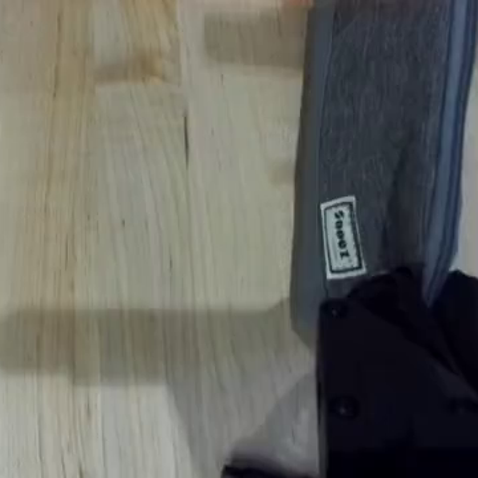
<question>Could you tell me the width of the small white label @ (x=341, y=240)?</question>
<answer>1.6 cm.</answer>
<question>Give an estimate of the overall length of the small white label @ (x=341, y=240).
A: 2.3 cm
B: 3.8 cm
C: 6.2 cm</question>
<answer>B</answer>
